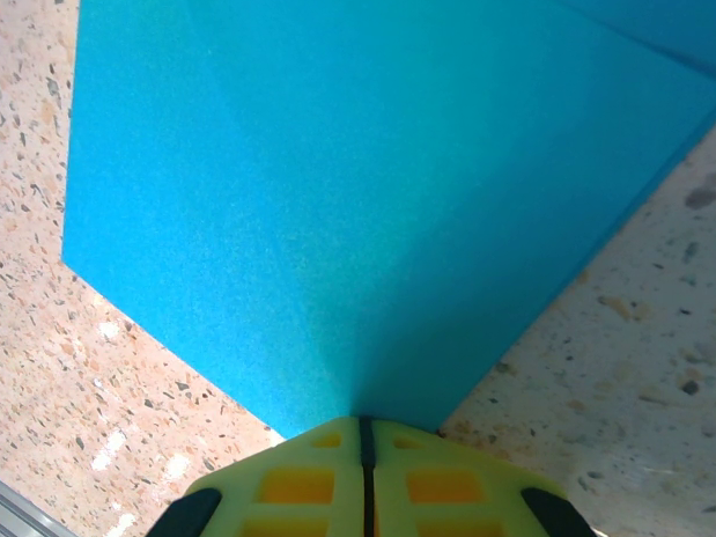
Q: What is the distance between the paper at <374, 198> and the surface at <391, 381>, measured point to point? Tell me briefly.
A: 3.4 centimeters or so.
Q: From the camera, how far is the paper at <374, 198>? Tell me briefly.
A: Approximately 7.1 centimeters.
Q: Quick sanity check: the surface at <600, 294> more than 3 centimeters out from the camera?
A: yes
Q: Depth of the surface at <142, 15> from the viewer? Tell me briefly.
A: Somewhere near 7.6 centimeters.
Q: I want to know how far the surface at <157, 229> is from the surface at <626, 389>. Tell me briefly.
A: 9.0 centimeters or so.
Q: How far is the surface at <626, 389> from me, looking through this camera? Tell me briefly.
A: Maybe 6.6 centimeters.
Q: is the surface at <539, 351> nearer to camera compared to the surface at <157, 229>
A: yes
